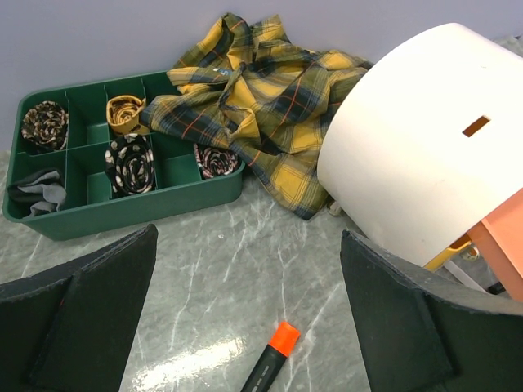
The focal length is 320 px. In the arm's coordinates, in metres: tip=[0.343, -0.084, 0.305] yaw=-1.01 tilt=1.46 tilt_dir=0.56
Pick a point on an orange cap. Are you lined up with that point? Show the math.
Orange cap: at (283, 340)
Where the gripper would land, going straight down: (252, 342)
Error right in the picture ≈ 0.038 m
Error up in the picture ≈ 0.000 m
Picture right, in the arm's axes = (cos(yaw), sin(yaw)) = (cos(-1.01), sin(-1.01)) = (0.532, -0.847)
Picture up, in the arm's axes = (-sin(yaw), cos(yaw)) = (0.847, 0.532)
Move = error right · picture right + error up · picture up = 0.038 · (0.532, -0.847) + 0.000 · (0.847, 0.532) = (0.020, -0.032) m
Goal = tip + move = (0.343, -0.084) + (0.020, -0.032) = (0.363, -0.116) m
Distance to move = √(0.020² + (-0.032)²) = 0.038 m
Lined up (within 0.02 m)? 0.038 ≥ 0.02, so no
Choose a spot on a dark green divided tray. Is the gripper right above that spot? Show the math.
Dark green divided tray: at (91, 210)
Where the gripper would land, going straight down: (252, 342)
Error right in the picture ≈ -0.202 m
Error up in the picture ≈ 0.137 m
Picture right, in the arm's axes = (cos(yaw), sin(yaw)) = (cos(-1.01), sin(-1.01)) = (0.532, -0.847)
Picture up, in the arm's axes = (-sin(yaw), cos(yaw)) = (0.847, 0.532)
Move = error right · picture right + error up · picture up = -0.202 · (0.532, -0.847) + 0.137 · (0.847, 0.532) = (0.009, 0.244) m
Goal = tip + move = (0.343, -0.084) + (0.009, 0.244) = (0.352, 0.160) m
Distance to move = √(0.009² + 0.244²) = 0.244 m
Lined up (within 0.02 m)? 0.244 ≥ 0.02, so no
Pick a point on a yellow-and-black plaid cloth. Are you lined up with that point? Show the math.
Yellow-and-black plaid cloth: at (262, 97)
Where the gripper would land, going straight down: (252, 342)
Error right in the picture ≈ 0.009 m
Error up in the picture ≈ 0.315 m
Picture right, in the arm's axes = (cos(yaw), sin(yaw)) = (cos(-1.01), sin(-1.01)) = (0.532, -0.847)
Picture up, in the arm's axes = (-sin(yaw), cos(yaw)) = (0.847, 0.532)
Move = error right · picture right + error up · picture up = 0.009 · (0.532, -0.847) + 0.315 · (0.847, 0.532) = (0.272, 0.160) m
Goal = tip + move = (0.343, -0.084) + (0.272, 0.160) = (0.615, 0.076) m
Distance to move = √(0.272² + 0.160²) = 0.316 m
Lined up (within 0.02 m)? 0.316 ≥ 0.02, so no
